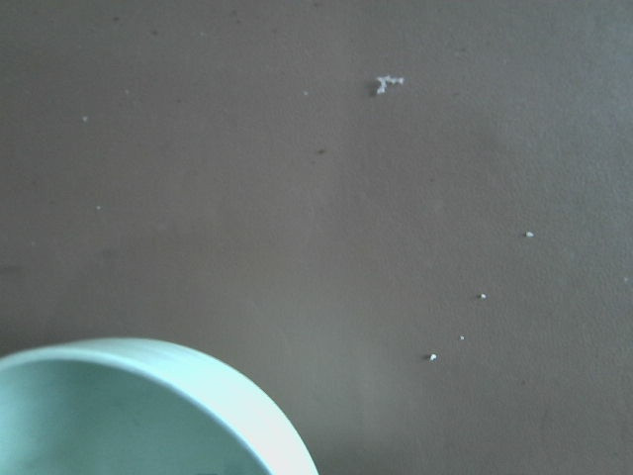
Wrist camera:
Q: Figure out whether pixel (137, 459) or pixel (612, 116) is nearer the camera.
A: Pixel (612, 116)
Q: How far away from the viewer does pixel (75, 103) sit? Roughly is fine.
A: 18 cm
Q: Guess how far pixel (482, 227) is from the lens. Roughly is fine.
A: 15 cm
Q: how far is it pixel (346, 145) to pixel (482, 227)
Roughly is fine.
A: 5 cm
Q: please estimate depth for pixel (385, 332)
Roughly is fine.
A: 16 cm
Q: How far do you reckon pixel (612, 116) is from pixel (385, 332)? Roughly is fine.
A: 10 cm
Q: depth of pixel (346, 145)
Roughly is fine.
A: 16 cm
